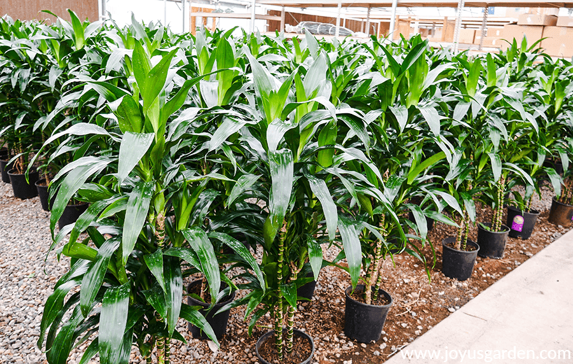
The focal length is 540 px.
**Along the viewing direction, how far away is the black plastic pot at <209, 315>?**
About 107.8 in

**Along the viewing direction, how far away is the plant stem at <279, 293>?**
About 93.3 in

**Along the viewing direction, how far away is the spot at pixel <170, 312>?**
About 74.9 in

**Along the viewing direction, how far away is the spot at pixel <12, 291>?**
About 123.4 in

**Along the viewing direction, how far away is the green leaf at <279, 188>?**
About 74.4 in

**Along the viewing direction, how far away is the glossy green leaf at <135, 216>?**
About 69.7 in

